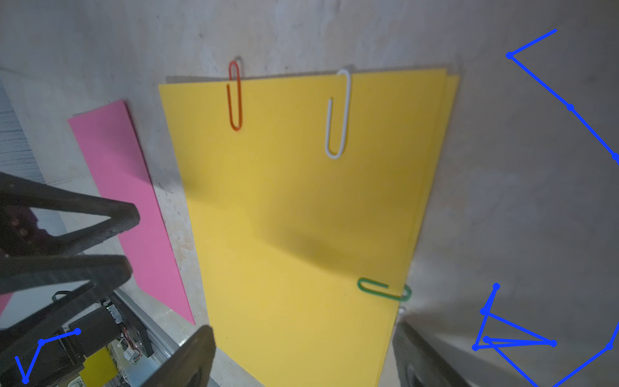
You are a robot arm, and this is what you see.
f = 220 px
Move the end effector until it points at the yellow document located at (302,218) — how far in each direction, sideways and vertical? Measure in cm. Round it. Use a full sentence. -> The gripper is lined up with the yellow document located at (302,218) once it moves 0 cm left and 4 cm up.
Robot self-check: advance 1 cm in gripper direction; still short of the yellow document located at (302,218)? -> yes
